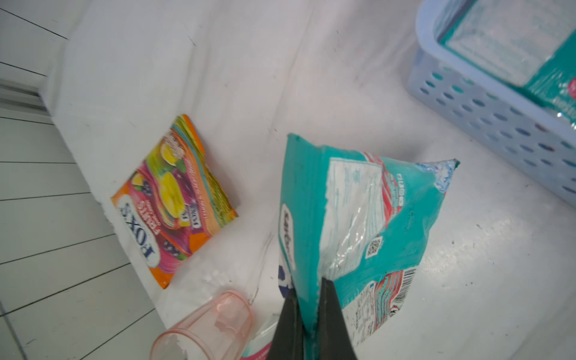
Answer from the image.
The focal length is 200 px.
Which has the larger depth value, pixel (93, 172) or the pink cup @ (212, 324)?
=> pixel (93, 172)
Tell me the distance between the camera and the teal candy bag @ (359, 225). [millimeters]
=> 96 mm
Can you tell how far pixel (146, 309) is from the camera? [millimeters]
=> 284 mm
How far off is pixel (177, 122) from whoever took this picture? [millimeters]
=> 227 mm
Estimate how far the teal candy bag @ (359, 225) lies from the pink cup @ (212, 324) in the physical scene. [millimeters]
=> 181 mm
How much more distant from the viewpoint is pixel (268, 43) than pixel (429, 132)? [millimeters]
=> 29 mm
Quick check: how far is pixel (268, 43) from pixel (146, 309)? [millimeters]
=> 361 mm
